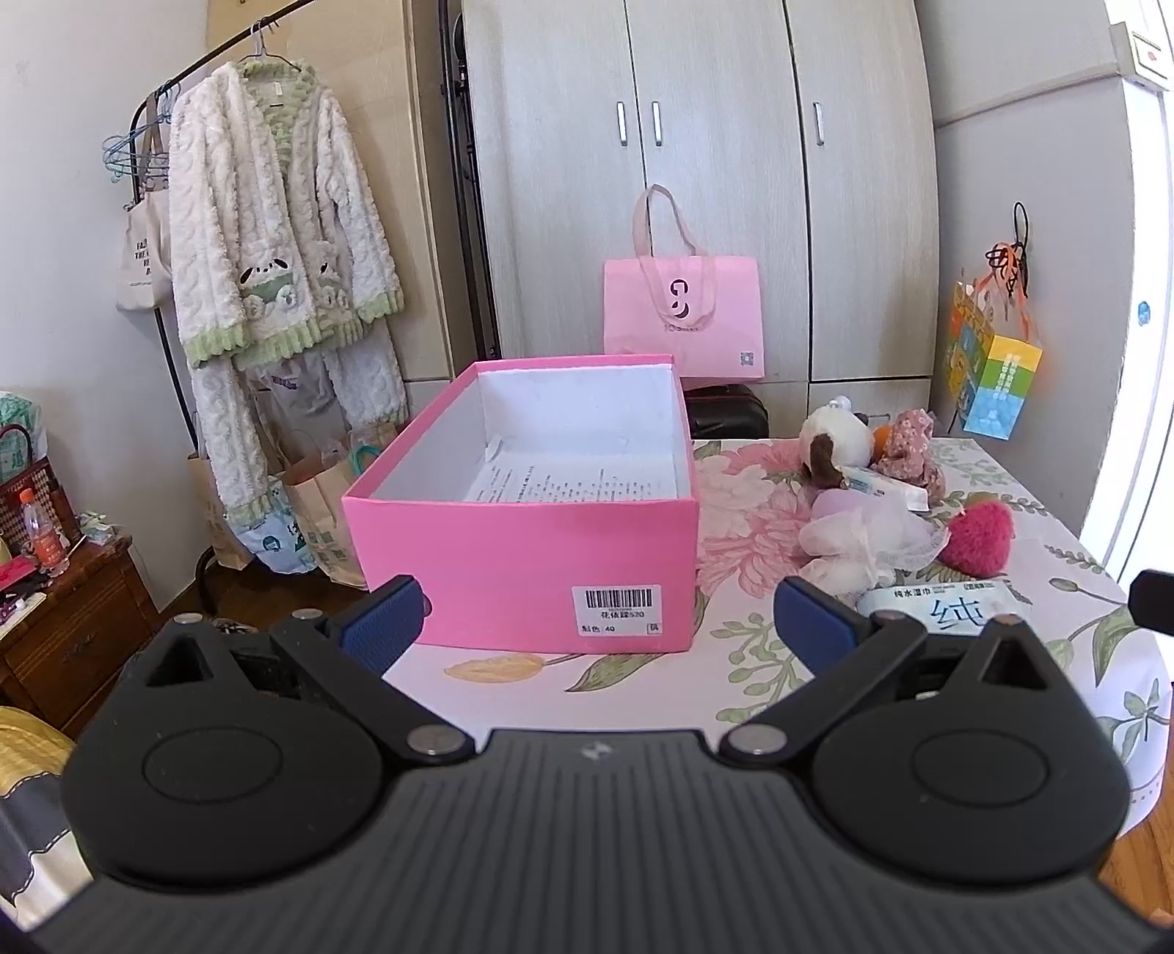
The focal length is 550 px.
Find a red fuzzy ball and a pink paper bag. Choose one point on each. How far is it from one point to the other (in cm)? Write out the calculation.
Red fuzzy ball: pixel (984, 528), depth ≈ 32.1 cm
Pink paper bag: pixel (695, 310), depth ≈ 104.1 cm
Offset in the image plane ≈ 34.5 cm
Depth offset = 104.1 - 32.1 = 72.0 cm
Straight-line distance = √(offset in the image plane² + depth offset²) = √(34.5² + 72.0²) = 79.8 cm
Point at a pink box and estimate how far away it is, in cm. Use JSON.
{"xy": [540, 505], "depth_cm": 27.9}
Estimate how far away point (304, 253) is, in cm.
96.1
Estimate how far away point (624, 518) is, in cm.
27.8
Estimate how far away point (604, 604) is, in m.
0.303
